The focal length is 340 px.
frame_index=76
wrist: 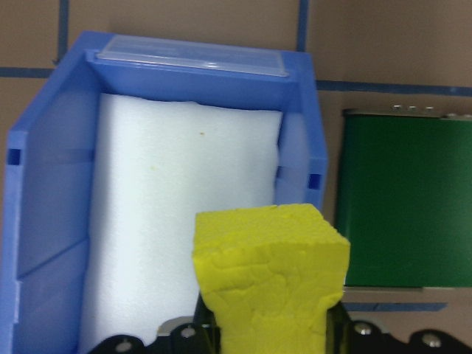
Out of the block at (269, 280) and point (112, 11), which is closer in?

block at (269, 280)

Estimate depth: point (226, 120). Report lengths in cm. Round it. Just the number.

32

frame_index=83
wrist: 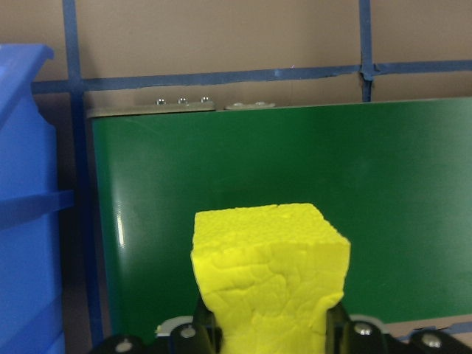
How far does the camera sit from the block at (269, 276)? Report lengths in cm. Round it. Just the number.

13

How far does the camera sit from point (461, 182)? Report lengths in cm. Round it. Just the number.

23

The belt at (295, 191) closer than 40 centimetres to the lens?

Yep.

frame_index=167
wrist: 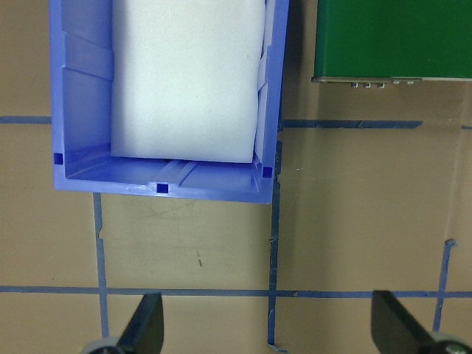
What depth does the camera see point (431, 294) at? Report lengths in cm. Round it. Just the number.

48

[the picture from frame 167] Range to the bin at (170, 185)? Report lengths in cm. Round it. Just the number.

31

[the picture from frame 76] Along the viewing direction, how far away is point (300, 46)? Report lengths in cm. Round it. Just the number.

35

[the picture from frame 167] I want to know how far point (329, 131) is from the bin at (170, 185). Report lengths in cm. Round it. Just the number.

23

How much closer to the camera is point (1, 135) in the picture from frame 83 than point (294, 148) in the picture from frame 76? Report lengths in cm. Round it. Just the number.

8

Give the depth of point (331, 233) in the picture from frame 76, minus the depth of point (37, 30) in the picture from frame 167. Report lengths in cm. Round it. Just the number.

-29

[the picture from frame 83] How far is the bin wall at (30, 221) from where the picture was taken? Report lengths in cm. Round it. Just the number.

21

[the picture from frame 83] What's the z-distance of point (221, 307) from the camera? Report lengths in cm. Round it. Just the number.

13

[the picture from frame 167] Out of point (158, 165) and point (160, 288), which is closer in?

point (158, 165)

